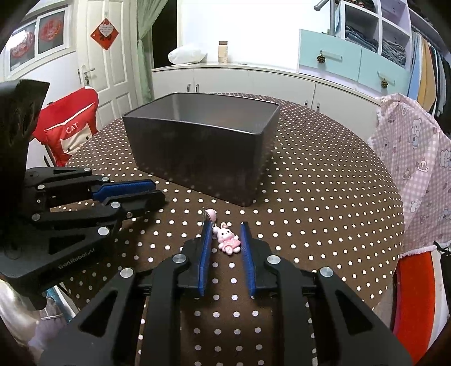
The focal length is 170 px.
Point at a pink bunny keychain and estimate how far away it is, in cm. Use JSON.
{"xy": [229, 243], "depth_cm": 11.7}
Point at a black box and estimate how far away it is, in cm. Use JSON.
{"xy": [210, 144], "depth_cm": 12.1}
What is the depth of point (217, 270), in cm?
10.6
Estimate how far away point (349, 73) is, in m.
0.633
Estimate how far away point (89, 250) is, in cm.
6.5
